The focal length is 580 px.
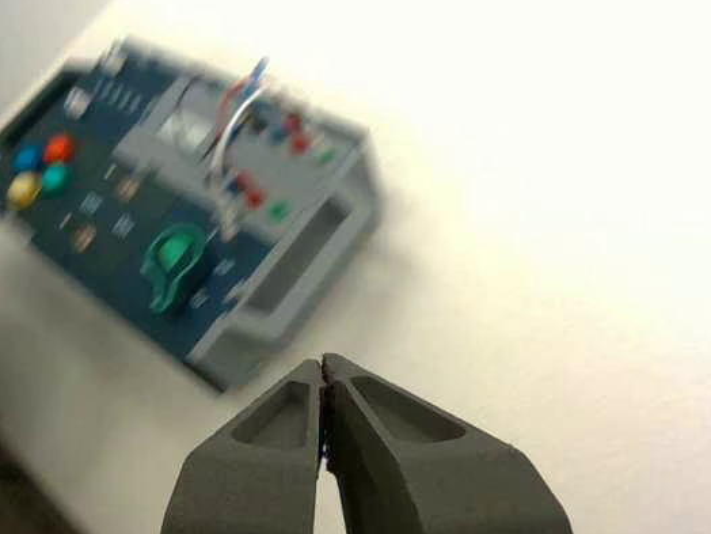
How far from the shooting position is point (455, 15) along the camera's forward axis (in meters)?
0.61

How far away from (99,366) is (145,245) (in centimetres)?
13.8

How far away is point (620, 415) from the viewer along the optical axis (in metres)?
0.40

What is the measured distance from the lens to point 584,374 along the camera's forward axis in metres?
0.41

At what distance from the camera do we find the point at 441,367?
1.427ft

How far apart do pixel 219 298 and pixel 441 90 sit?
1.014 feet

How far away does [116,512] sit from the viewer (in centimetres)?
42.6

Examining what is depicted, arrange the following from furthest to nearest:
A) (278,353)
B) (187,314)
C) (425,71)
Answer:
(425,71), (278,353), (187,314)

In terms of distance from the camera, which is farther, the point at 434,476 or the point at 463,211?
the point at 463,211

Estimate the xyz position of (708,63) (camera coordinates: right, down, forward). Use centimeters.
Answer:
(29.3, -17.1, 51.8)

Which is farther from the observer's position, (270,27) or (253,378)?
(270,27)

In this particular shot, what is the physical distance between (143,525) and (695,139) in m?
0.52

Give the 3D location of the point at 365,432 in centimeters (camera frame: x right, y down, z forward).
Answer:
(0.1, 2.8, 9.7)

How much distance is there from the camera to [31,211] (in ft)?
1.56

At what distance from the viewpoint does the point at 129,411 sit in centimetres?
46.6

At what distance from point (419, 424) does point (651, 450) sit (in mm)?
347

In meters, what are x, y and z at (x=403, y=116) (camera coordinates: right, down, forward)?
(0.044, -0.144, 0.560)

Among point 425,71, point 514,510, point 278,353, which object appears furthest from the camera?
point 425,71

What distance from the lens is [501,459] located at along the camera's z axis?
0.09 m

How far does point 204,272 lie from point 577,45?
1.326ft

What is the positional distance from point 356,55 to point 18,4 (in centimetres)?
42.6

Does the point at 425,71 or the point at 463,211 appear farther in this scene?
the point at 425,71

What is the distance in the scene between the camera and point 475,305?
0.45 metres
